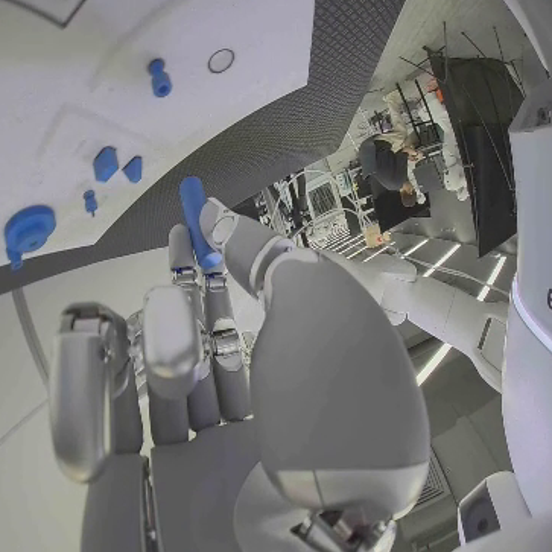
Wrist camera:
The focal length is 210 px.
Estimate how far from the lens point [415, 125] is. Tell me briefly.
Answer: It's about 147.0 cm away.
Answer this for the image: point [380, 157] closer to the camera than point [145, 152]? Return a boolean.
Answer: false
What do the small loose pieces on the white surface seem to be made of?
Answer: They seem to be made of plastic.
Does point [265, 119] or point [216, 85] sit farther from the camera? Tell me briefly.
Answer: Point [265, 119], by depth.
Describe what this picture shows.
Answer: A grey robotic hand grips a blue rod near a white surface with several small blue parts on it, with a cluttered lab-like room in the background.
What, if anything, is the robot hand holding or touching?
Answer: The robot hand is holding a blue cylindrical rod between its thumb and fingers.
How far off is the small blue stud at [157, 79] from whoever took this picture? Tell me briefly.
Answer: The camera is 9.7 cm from the small blue stud at [157, 79].
